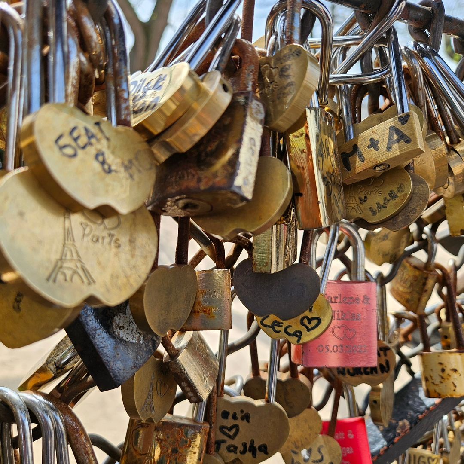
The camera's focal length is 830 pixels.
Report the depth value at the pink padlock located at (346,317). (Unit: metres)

0.47 m

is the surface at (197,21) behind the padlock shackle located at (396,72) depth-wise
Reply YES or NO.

NO

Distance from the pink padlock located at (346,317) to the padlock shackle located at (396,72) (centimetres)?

14 cm

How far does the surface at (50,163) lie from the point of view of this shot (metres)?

0.22 m

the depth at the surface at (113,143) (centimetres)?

23 cm

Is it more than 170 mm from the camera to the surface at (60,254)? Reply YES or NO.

YES

